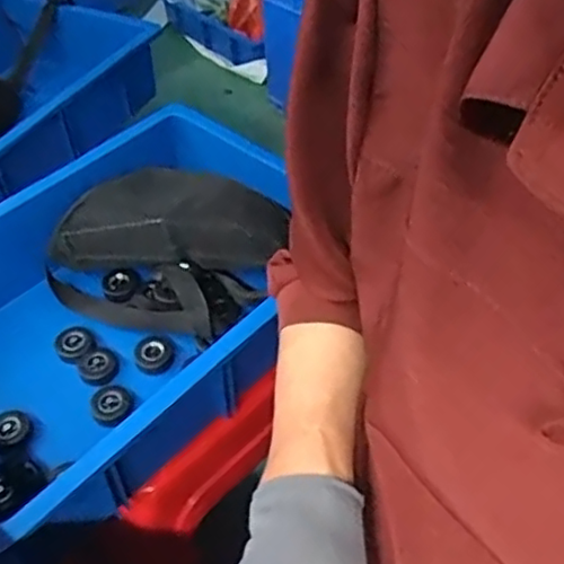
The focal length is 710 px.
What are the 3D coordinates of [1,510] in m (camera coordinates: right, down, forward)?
(-0.236, 0.192, 0.597)

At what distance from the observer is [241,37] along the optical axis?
188.1cm

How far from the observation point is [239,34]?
188.0 centimetres

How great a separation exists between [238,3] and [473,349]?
181.1 centimetres

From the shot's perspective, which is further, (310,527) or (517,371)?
(310,527)

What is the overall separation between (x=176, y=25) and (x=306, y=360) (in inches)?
67.51

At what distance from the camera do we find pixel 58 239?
28.86 inches

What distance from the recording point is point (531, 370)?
0.811ft

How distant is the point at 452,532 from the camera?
12.15 inches

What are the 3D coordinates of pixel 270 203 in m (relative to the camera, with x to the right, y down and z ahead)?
(-0.012, -0.079, 0.713)

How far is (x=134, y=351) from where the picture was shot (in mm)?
705

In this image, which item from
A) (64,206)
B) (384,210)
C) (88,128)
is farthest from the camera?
(88,128)

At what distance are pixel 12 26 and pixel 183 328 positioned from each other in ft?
2.346

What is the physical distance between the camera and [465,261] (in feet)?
0.848

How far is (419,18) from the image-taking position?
258 millimetres

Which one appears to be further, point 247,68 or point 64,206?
point 247,68

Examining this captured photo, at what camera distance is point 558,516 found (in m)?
0.249

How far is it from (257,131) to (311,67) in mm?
1520

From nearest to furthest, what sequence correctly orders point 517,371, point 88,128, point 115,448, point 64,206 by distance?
point 517,371 → point 115,448 → point 64,206 → point 88,128

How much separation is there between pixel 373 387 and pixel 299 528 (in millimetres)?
74

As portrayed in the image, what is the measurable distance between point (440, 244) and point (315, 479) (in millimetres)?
147

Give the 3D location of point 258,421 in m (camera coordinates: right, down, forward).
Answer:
(-0.023, 0.139, 0.703)
